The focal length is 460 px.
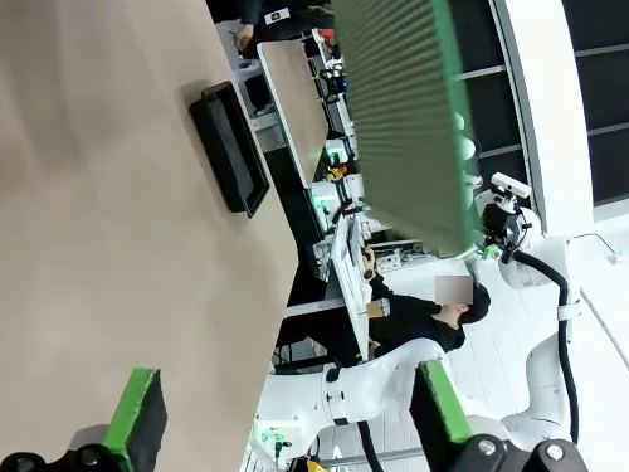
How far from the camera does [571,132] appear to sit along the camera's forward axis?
12.365 feet

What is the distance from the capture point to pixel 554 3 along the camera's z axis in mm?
3355

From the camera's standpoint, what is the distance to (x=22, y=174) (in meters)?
0.274

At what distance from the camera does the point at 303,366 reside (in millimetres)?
2877

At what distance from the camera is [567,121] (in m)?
3.738

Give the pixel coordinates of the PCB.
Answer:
(393, 78)

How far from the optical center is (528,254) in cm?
82.5

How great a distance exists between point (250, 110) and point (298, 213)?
0.504 m

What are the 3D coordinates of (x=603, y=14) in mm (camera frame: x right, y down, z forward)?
(2704, -2059, 3285)

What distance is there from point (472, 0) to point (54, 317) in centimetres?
449.7

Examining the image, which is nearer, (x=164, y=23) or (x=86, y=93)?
(x=86, y=93)

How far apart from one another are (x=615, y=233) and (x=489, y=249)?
3892mm

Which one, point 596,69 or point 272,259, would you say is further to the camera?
point 596,69

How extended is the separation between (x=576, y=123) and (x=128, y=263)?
4.402 m

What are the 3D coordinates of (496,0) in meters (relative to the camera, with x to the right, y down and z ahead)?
(1.696, -2.168, 3.600)

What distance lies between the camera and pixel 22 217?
0.268m

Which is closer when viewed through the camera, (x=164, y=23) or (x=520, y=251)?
(x=164, y=23)

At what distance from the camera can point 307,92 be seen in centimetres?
233.4
